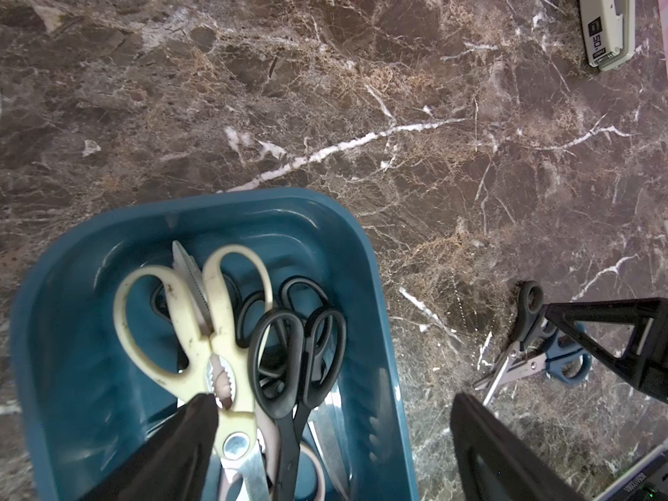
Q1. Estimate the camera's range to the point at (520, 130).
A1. approximately 309 mm

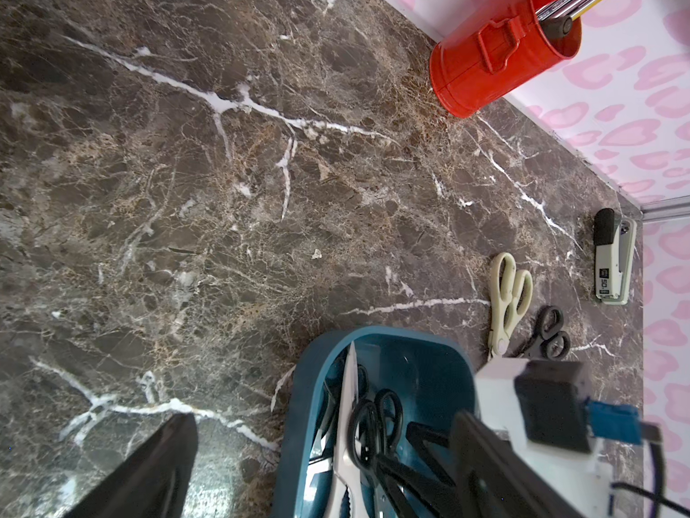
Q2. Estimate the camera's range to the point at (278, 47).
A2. approximately 271 mm

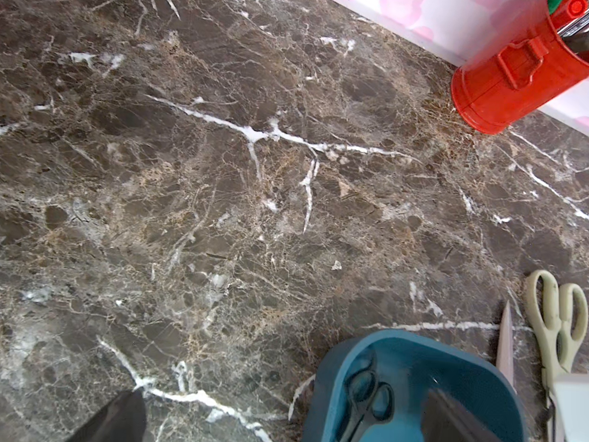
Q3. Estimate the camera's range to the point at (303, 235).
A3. approximately 299 mm

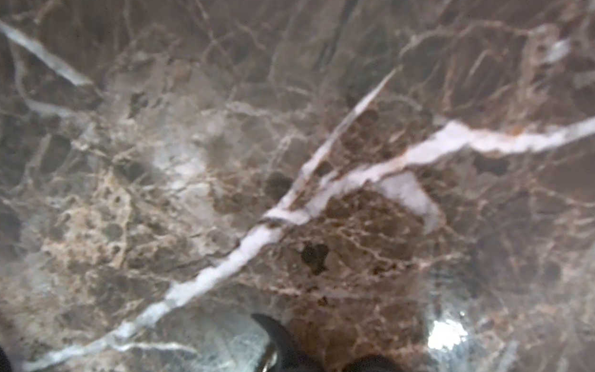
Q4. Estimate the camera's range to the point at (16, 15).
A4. approximately 90 mm

